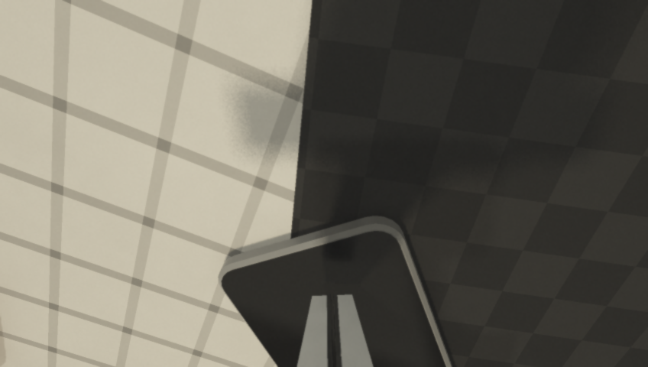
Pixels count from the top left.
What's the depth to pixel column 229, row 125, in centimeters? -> Somewhere near 11.7 centimeters.
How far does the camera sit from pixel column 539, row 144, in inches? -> 4.4 inches, roughly.
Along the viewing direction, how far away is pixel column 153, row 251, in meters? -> Pixel column 153, row 251 sits about 0.146 meters away.
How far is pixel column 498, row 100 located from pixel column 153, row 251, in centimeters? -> That's roughly 14.2 centimeters.
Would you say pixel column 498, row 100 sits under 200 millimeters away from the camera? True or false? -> true
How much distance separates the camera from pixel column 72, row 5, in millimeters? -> I'd say 102 millimeters.
